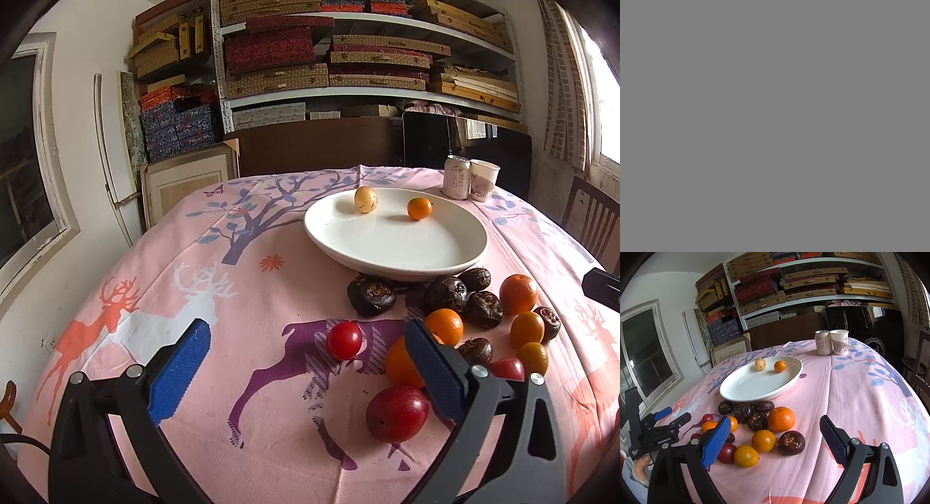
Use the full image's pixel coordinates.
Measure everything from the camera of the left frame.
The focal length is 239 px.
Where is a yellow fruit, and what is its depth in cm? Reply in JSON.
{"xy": [365, 199], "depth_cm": 36.6}
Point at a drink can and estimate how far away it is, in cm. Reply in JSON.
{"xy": [458, 176], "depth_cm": 41.3}
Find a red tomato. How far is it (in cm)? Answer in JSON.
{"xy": [344, 340], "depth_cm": 16.8}
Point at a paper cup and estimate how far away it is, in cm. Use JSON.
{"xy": [483, 180], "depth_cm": 39.1}
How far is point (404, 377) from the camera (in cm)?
13.1
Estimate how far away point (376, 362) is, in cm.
17.2
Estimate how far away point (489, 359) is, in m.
0.121
